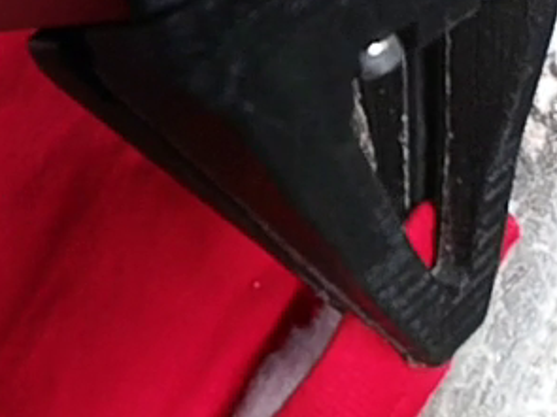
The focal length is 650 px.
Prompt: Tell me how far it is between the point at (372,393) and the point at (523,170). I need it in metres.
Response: It comes to 0.07 m.

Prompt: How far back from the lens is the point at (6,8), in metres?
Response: 0.07 m or so.

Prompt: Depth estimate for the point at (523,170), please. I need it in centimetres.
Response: Estimated at 14 cm.

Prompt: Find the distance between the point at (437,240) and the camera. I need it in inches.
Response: Roughly 4 in from the viewpoint.

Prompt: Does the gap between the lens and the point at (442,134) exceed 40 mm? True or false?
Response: True

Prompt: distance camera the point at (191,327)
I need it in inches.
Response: It's about 5 in away.

